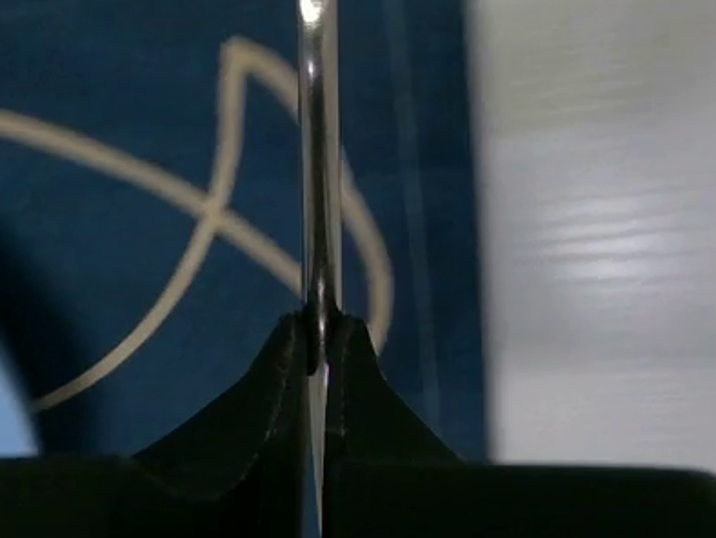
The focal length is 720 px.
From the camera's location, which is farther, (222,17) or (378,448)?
(222,17)

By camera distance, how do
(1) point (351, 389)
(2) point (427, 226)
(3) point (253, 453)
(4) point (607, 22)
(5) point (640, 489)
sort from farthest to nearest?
(2) point (427, 226) > (4) point (607, 22) > (1) point (351, 389) > (3) point (253, 453) > (5) point (640, 489)

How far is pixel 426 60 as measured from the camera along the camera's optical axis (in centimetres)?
17.6

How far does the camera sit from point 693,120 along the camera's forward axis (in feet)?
0.595

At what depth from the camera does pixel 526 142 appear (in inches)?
7.32

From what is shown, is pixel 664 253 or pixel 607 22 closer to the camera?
pixel 607 22

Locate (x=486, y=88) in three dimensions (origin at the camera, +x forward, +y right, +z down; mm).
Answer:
(180, 33, -46)

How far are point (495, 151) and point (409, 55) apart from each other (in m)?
0.034

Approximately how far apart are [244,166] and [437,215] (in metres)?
0.053

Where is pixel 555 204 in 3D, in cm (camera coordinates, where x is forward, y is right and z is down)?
(19.3, 5.3, -1.8)

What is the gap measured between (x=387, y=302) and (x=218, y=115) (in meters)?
0.070

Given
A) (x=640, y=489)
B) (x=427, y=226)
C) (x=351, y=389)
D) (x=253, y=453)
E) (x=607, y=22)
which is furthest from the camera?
(x=427, y=226)

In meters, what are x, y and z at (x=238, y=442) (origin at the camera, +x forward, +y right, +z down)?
(0.083, -0.014, 0.020)

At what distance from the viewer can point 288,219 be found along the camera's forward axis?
0.196 meters

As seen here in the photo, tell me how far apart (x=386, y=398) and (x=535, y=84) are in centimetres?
11.1

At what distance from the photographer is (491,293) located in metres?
0.205

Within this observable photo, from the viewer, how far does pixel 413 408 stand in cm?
22.0

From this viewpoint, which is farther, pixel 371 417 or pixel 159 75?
pixel 159 75

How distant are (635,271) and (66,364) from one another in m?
0.172

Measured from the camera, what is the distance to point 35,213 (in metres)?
0.199

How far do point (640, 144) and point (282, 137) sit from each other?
3.68 inches

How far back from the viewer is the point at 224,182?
19.3 cm

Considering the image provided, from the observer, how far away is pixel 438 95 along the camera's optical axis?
0.179 m
